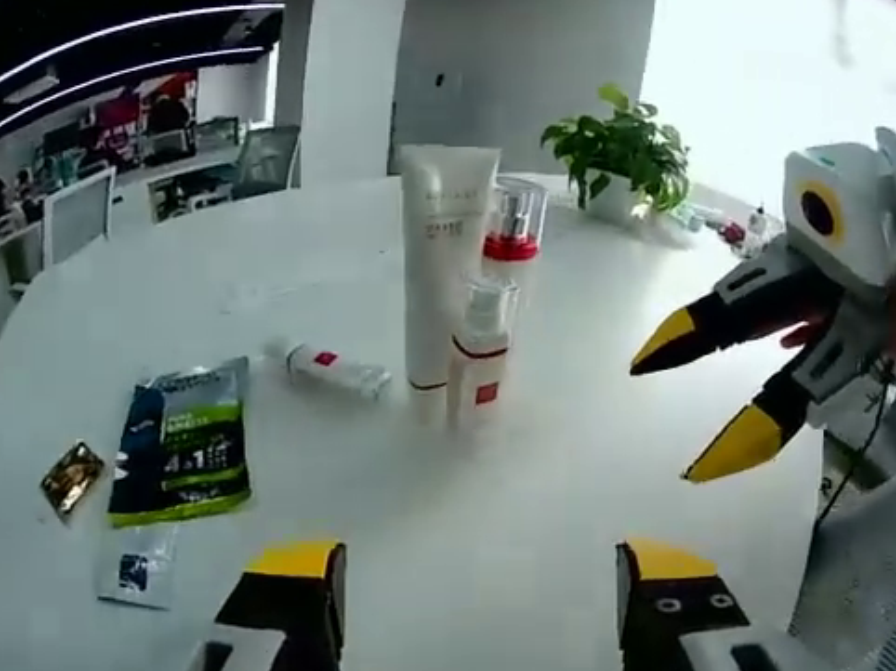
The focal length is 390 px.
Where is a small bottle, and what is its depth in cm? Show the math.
Pixel: (482, 337)
Opposite edges: (452, 351), (506, 358)
Apparent size = √((506 - 452)² + (358 - 351)²) = 54 px
True size ≈ 3.1 cm
Distance from the camera = focal length × true size / apparent size = 390 × 3.1 / 54 = 22.4 cm
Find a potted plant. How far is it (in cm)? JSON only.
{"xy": [627, 160], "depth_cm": 79.3}
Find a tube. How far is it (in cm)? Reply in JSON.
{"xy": [445, 179], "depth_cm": 19.0}
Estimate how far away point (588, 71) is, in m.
1.982
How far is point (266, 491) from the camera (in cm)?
21.0
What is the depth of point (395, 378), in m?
0.315
